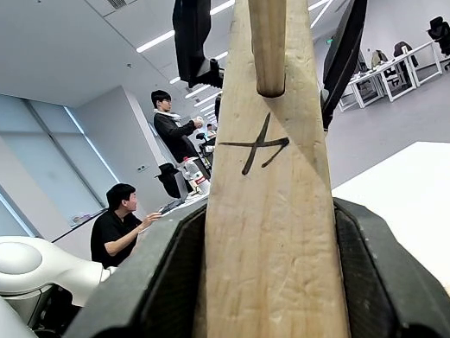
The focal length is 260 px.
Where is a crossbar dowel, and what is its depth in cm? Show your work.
Location: (269, 33)
Edge pixels: (251, 35), (285, 35)
Size in pixels = 285 - 251 = 34 px
True size ≈ 1.0 cm
Distance = focal length · true size / size in pixels = 260 · 1.0 / 34 = 7.6 cm
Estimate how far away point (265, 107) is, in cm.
9.6
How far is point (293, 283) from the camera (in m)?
0.072
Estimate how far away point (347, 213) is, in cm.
7.5
